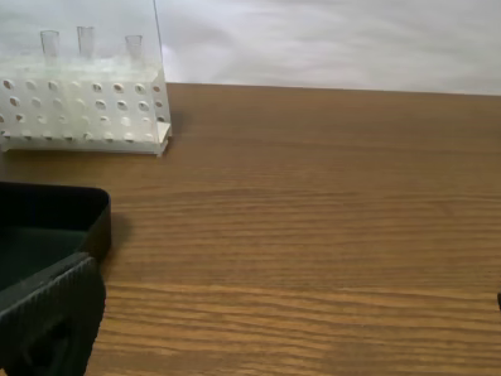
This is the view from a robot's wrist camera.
Does reaching the rack near (x=77, y=111) mean moving the hand left or right?

left

Determine if the end effector, advanced 230 mm along its pointing direction, would still be short of the rack near (x=77, y=111). True or false?

true

